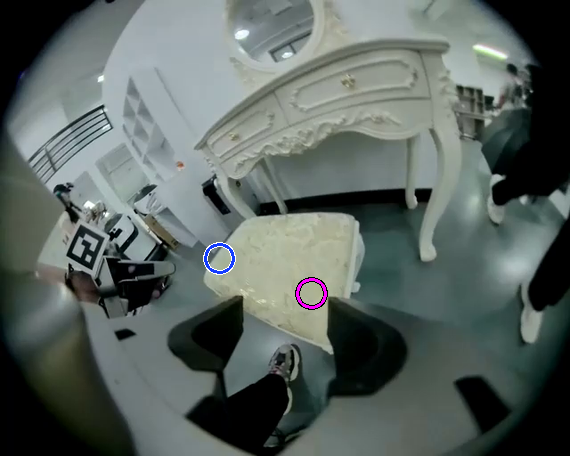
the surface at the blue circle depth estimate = 15 in
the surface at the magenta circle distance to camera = 8 in
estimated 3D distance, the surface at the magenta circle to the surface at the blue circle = 11 in
